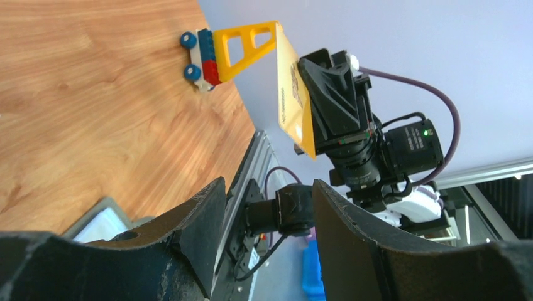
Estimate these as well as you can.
Distance, please: fingertips to the gold card. (Unit: cm) Round it.
Answer:
6
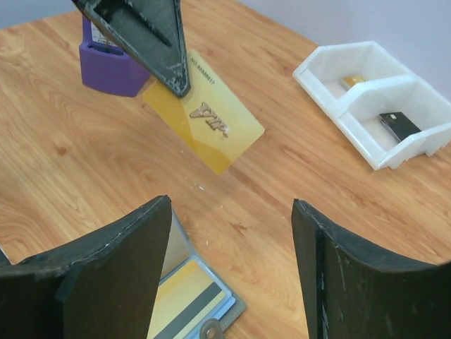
Distance, please: fingertips to the gold credit card at <215, 123>. (Unit: cm) Round it.
Answer:
10
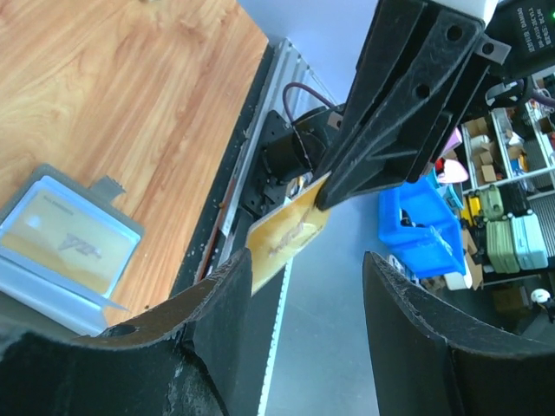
Distance, please: fingertips to the gold credit card at <284, 231>. (Unit: cm) Round it.
Answer:
4
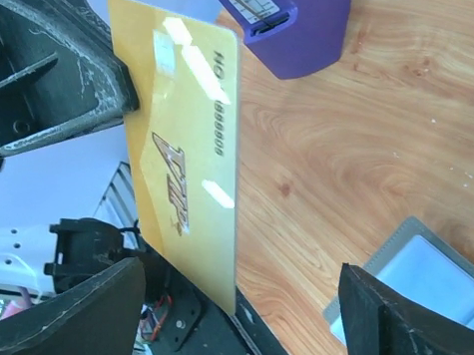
Distance, please: fingertips to the gold credit card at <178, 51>. (Unit: cm) Round it.
Answer:
8
